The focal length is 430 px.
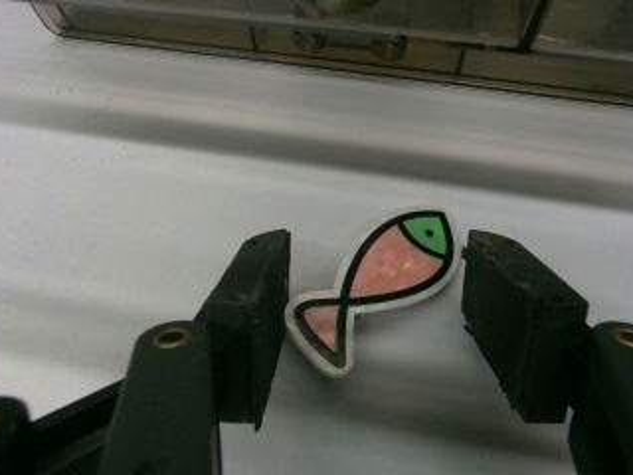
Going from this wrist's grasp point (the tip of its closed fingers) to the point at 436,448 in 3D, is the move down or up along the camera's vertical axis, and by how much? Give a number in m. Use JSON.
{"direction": "down", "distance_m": 0.040}

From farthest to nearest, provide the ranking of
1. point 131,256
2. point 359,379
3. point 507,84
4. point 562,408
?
point 507,84 > point 131,256 > point 359,379 > point 562,408

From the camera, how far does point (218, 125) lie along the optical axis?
0.474 feet

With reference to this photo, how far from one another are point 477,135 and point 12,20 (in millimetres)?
187

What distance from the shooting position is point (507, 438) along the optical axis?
9.4cm

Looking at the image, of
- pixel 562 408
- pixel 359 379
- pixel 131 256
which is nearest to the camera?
pixel 562 408

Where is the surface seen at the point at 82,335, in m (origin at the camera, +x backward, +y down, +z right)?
(-0.113, 0.025, -0.059)

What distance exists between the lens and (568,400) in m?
0.07

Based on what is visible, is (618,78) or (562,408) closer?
(562,408)

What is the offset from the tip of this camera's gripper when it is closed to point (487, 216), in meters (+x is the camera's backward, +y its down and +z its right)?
(-0.010, -0.012, 0.034)

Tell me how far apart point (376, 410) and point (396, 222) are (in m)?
0.05

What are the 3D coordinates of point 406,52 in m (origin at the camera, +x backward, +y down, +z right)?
(-0.142, -0.062, 0.030)

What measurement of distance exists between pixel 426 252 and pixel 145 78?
0.390ft

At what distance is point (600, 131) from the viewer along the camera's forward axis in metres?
0.13

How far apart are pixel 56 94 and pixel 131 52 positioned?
0.03 metres

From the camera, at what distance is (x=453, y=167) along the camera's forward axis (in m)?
0.13

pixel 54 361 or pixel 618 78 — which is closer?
pixel 54 361

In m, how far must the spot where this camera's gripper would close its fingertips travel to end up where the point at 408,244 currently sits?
0.01

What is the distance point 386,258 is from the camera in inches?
4.33

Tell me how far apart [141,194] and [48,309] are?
4.0 centimetres

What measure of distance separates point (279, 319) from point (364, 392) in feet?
0.10

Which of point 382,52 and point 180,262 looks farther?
point 382,52

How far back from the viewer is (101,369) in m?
0.11

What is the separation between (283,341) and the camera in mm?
101

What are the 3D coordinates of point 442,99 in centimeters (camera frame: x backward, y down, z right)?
(-14.4, -4.7, 4.3)

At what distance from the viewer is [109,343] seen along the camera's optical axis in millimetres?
111

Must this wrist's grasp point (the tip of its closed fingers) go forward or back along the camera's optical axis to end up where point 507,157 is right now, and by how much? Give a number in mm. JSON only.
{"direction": "forward", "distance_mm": 19}
